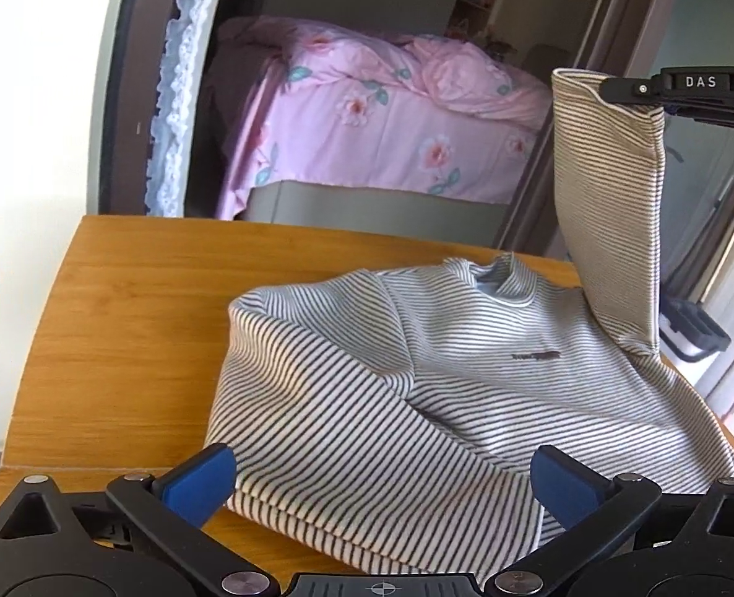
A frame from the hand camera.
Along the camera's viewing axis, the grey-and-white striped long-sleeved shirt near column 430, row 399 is 26.2 centimetres out.
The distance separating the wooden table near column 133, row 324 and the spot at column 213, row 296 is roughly 6.5 centimetres.
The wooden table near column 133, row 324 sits 27.3 centimetres from the camera.
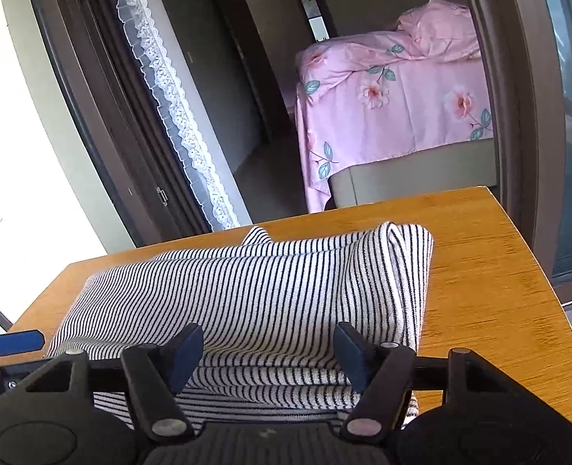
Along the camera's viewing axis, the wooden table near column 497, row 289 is 18.7 centimetres out.
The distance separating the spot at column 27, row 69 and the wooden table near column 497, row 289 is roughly 73.6 centimetres.
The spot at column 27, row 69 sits 41.4 centimetres from the camera.
